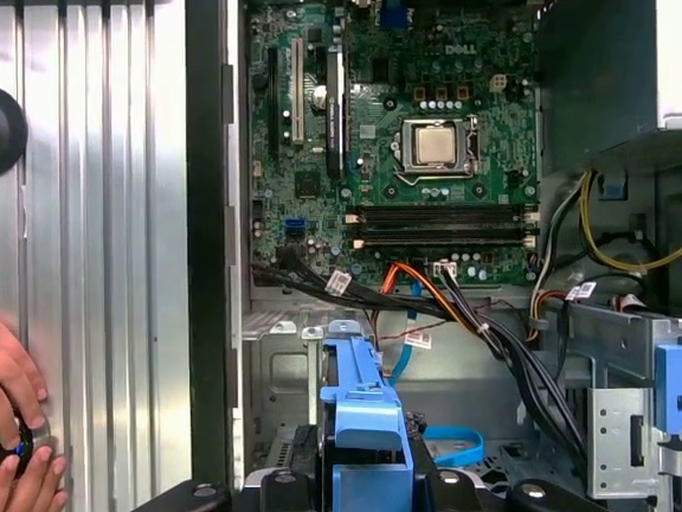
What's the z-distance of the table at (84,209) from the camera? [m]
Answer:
0.419 meters
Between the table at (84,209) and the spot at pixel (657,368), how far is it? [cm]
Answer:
44.9 centimeters
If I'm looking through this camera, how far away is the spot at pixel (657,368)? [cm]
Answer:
25.4 centimeters
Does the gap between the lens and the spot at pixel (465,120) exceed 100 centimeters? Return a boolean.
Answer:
False
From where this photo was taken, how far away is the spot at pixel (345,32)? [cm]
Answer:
35.6 centimeters
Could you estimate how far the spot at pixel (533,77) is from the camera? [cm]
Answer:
40.6 centimeters
